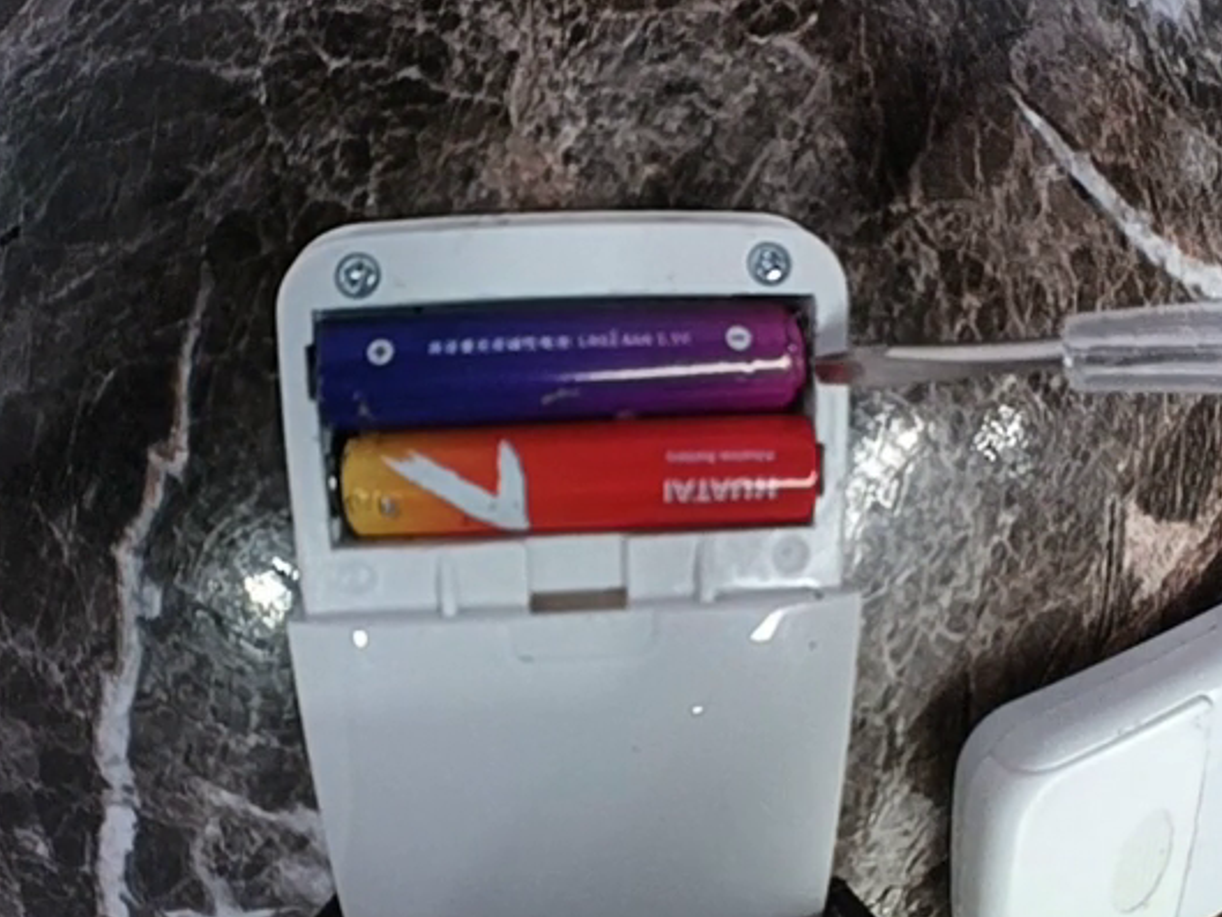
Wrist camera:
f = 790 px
With the blue-purple battery at column 513, row 363 as the reference, the white remote at column 1130, row 798 lies to the right in the picture.
The photo shows the white remote at column 1130, row 798, relative to the orange-red battery at column 643, row 474, on the right.
In image terms, the vertical direction the blue-purple battery at column 513, row 363 must move to reach the white remote at column 1130, row 798 is down.
Vertical direction in the photo, the white remote at column 1130, row 798 to the orange-red battery at column 643, row 474: up.
